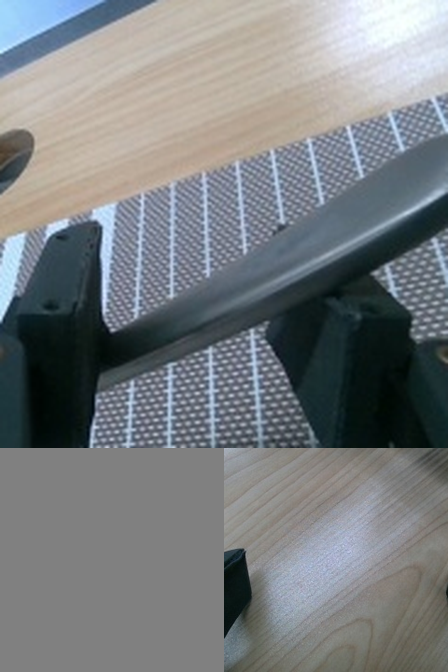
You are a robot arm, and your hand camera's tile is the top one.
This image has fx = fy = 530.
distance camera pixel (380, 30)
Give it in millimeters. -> 204 mm
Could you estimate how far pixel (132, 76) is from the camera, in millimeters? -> 255 mm
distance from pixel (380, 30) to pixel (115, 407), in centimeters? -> 16 cm
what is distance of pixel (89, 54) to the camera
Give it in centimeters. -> 29 cm
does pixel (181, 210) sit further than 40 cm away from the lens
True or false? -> false
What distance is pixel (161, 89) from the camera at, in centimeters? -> 24 cm
